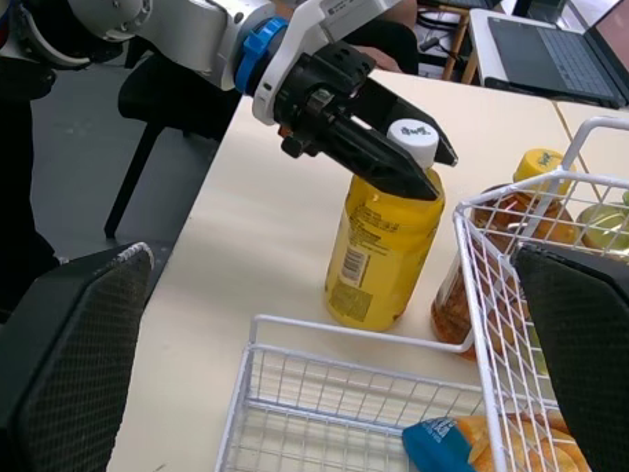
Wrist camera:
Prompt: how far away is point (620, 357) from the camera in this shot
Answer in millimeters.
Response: It's about 75 millimeters away.

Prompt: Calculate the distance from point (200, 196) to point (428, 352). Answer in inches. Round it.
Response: 9 inches

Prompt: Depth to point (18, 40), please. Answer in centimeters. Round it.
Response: Maybe 36 centimeters.

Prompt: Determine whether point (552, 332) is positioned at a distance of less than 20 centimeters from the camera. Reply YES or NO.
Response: YES

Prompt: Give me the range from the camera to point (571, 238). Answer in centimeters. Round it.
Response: Roughly 33 centimeters from the viewpoint.

